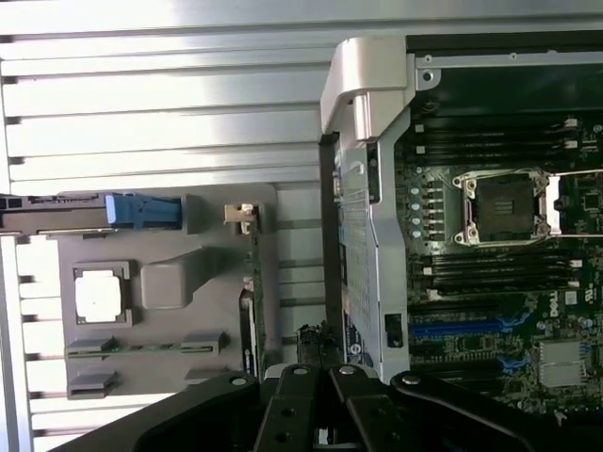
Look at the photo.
Which is the closer of the two, pixel 262,237 or pixel 387,104?
Pixel 387,104

distance camera pixel 495,111
35.1 centimeters

Depth of pixel 326,155 from the viewer?
35.6 centimeters

what is distance of pixel 89,273 to the camera
35.3 centimeters

What depth would a depth sensor at the camera report for pixel 415,211?
36.1 centimeters

Give the depth of pixel 210,101 relative to the camera.
37.1 centimeters

